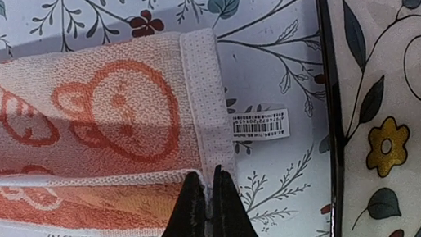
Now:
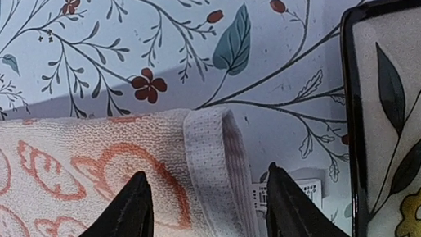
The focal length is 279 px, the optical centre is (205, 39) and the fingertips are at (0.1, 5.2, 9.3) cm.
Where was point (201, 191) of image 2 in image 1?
[194, 97]
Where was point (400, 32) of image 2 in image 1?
out of view
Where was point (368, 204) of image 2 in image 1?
[343, 128]
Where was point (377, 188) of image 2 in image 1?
[349, 114]
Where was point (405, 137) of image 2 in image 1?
[368, 75]
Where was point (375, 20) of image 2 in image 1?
out of view
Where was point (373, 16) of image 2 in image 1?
out of view
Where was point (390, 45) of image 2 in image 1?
[352, 1]
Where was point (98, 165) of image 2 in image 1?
[87, 89]
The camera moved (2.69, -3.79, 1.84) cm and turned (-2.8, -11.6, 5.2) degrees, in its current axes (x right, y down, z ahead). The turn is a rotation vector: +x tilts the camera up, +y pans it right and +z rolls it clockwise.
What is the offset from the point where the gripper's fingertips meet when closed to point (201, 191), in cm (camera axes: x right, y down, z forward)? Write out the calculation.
Same point in image 1: (194, 97)
Lens distortion: too large to triangulate
Depth ~ 9.7 cm
Right of the camera ~ -0.2 cm
Down from the camera ~ 5.8 cm
From the fingertips = (right, down, depth) - fingertips = (-0.2, 5.8, 9.7) - (0.1, 5.2, 9.3) = (-0.3, 0.6, 0.4) cm
Between the fingers? yes
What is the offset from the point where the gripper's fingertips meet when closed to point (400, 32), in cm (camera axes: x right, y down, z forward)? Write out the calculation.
Same point in image 1: out of view, so can't triangulate
Depth ~ 9.6 cm
Right of the camera ~ 8.1 cm
Down from the camera ~ -0.3 cm
From the fingertips = (right, down, depth) - fingertips = (8.1, -0.3, 9.6) - (0.1, 5.2, 9.3) = (8.0, -5.5, 0.3) cm
Between the fingers? no
